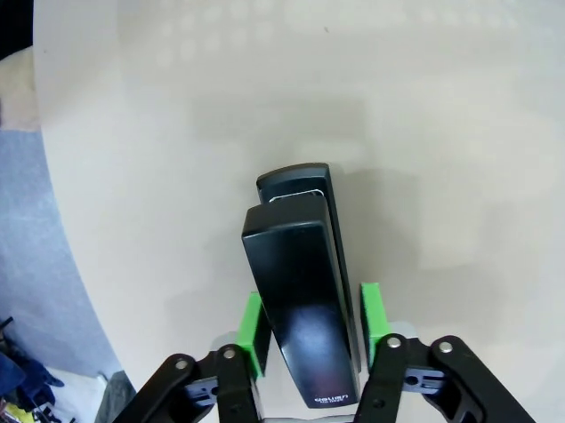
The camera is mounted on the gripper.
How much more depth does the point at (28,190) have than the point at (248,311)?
The gap is 1097mm.
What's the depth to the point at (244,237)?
97mm.
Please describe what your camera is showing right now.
A black stapler sits on a pale, curved-edge table between two gripper fingers, with a blue-grey floor and some clutter visible at the left.
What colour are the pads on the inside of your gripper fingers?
Bright green and black
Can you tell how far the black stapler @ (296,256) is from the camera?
Its depth is about 99mm.
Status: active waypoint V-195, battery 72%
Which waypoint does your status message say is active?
V-195
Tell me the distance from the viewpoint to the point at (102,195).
About 158mm from the camera.
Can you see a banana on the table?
No, there is no banana on the table.
